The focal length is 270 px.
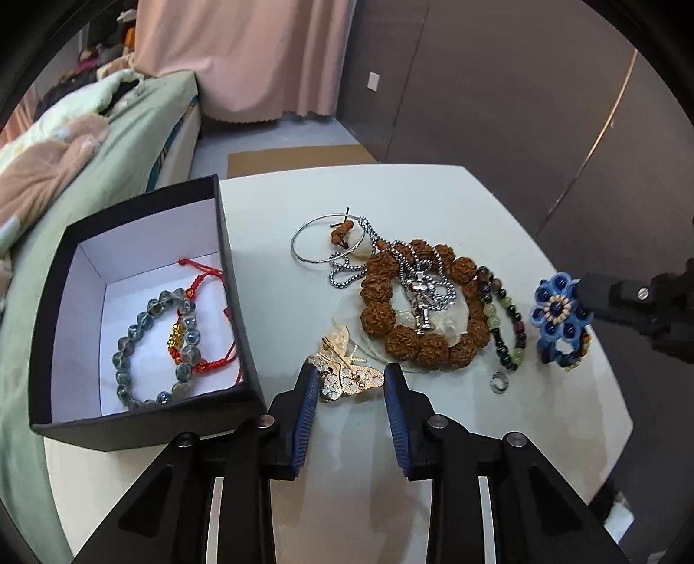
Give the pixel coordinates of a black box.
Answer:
(159,425)

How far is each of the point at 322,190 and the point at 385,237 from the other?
7.0cm

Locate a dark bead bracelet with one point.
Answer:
(507, 321)

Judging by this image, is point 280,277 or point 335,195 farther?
point 335,195

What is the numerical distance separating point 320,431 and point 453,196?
237 mm

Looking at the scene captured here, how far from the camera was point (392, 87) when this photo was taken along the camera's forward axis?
0.815 meters

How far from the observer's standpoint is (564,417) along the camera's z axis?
0.127 meters

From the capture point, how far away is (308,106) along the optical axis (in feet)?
3.939

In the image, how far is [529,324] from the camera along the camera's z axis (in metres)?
0.165

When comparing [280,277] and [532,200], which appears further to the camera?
[532,200]

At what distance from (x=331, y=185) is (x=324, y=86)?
4.588 ft

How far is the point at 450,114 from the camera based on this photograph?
626mm

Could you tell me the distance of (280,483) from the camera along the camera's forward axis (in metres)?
0.096

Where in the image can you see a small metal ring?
(501, 381)

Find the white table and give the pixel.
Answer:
[390,199]

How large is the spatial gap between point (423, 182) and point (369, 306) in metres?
0.170

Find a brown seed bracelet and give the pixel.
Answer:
(378, 319)

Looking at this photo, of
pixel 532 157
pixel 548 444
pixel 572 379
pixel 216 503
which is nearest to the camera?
pixel 216 503

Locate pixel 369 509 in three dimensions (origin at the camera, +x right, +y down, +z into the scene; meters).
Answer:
(0.009, 0.094, 0.094)

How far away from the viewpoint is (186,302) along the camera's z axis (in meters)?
0.125

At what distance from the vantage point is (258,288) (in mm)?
149

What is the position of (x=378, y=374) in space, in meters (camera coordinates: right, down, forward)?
(0.014, 0.035, 0.126)

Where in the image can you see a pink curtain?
[260,56]
